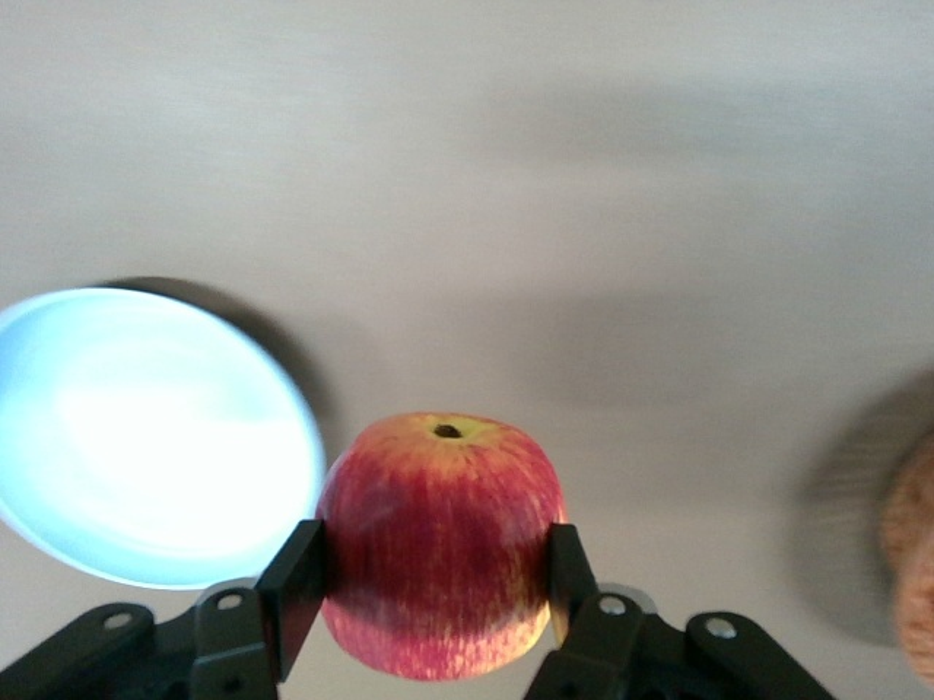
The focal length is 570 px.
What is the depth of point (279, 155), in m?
0.281
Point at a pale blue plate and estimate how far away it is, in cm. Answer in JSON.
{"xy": [148, 438], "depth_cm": 33.5}
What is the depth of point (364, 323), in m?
0.316
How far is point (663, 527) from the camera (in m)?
0.374
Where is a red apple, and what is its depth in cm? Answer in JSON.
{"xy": [438, 540], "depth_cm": 12.8}
